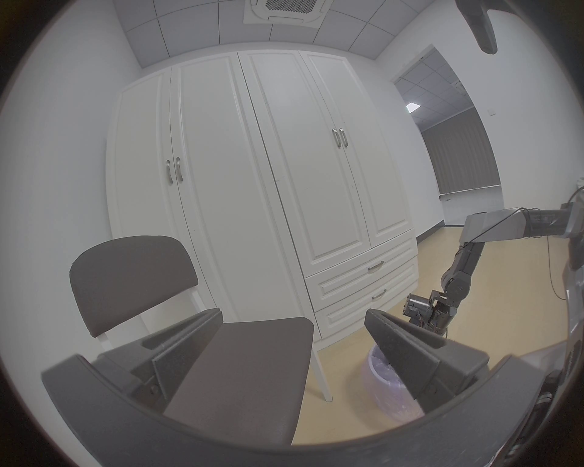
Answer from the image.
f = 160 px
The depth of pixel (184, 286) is 44.2 cm.
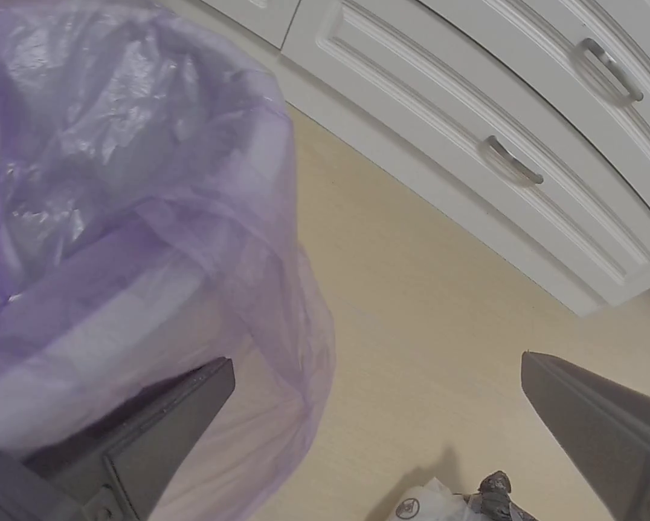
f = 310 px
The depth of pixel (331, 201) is 44.8 cm.
